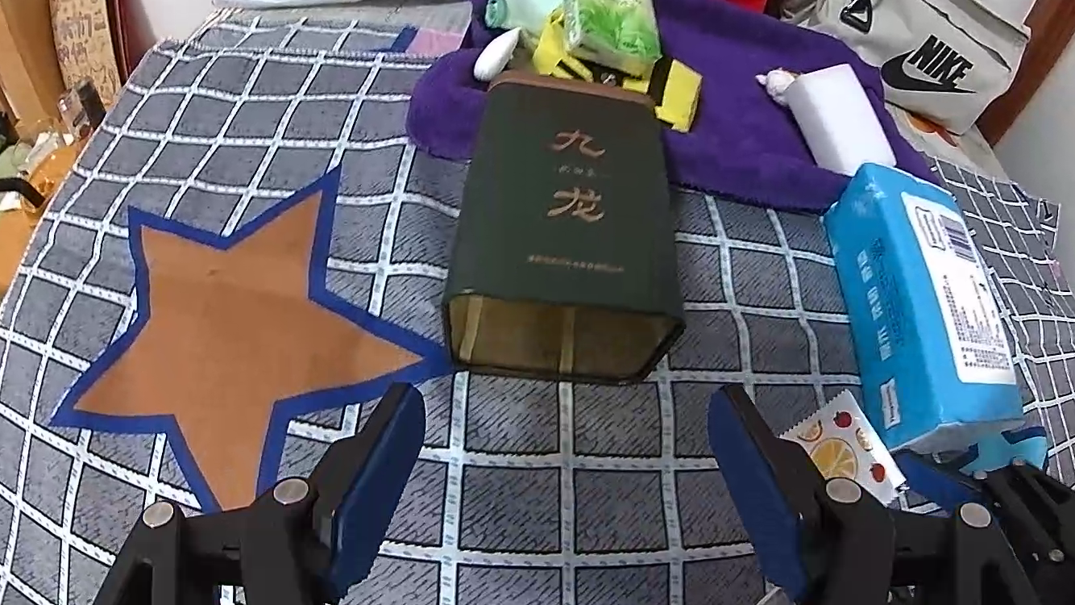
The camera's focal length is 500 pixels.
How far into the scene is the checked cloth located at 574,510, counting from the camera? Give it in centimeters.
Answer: Roughly 17.0 cm
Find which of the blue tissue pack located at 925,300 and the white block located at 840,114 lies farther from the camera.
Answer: The white block
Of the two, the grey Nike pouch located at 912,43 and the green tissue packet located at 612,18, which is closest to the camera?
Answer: The green tissue packet
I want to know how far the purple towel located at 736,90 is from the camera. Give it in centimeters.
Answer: Roughly 34.9 cm
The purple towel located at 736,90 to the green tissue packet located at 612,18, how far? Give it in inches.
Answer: Roughly 5.3 in
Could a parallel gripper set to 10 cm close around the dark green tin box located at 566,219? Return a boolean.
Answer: True
